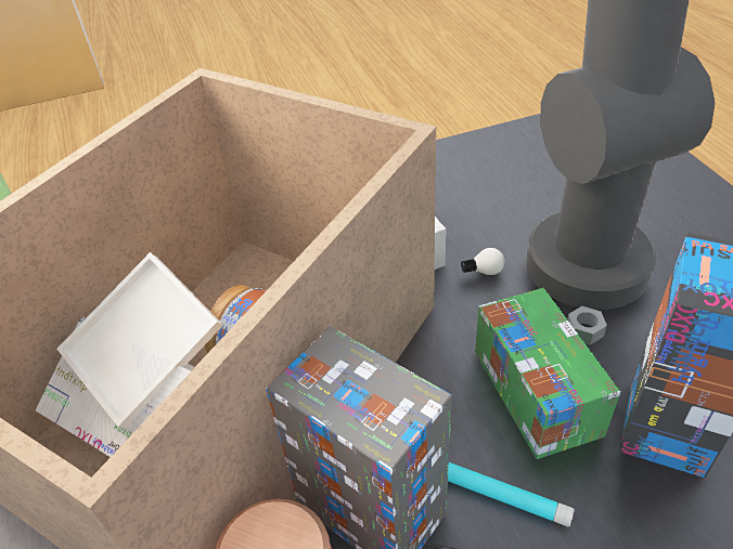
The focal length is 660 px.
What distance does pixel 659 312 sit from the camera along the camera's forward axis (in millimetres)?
527

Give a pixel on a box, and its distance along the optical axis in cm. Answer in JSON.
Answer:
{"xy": [544, 373], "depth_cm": 54.7}

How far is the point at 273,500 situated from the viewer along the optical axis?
0.437 meters

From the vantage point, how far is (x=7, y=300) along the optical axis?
0.529m

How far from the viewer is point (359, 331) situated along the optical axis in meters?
0.544

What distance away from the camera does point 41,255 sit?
54.4 cm

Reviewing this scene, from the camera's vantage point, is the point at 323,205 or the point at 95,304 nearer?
the point at 95,304

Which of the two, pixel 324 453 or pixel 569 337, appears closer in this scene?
pixel 324 453

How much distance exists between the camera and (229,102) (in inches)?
25.26

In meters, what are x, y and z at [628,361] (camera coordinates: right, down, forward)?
(0.250, 0.083, 0.634)

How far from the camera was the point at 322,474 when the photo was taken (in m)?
0.464

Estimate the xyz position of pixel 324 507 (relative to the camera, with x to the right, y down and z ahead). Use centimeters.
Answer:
(-3.2, 17.9, 50.6)

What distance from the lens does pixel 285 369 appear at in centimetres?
44.2

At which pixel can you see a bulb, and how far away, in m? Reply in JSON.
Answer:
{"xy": [485, 262], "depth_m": 0.709}

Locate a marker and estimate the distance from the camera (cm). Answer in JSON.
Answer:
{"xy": [511, 495], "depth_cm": 53.0}

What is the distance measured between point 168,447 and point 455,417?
0.307m

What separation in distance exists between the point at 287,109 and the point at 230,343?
0.952ft

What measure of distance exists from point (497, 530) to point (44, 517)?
0.335 meters

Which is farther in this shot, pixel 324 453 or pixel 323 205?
pixel 323 205

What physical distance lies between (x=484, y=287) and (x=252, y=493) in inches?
13.89
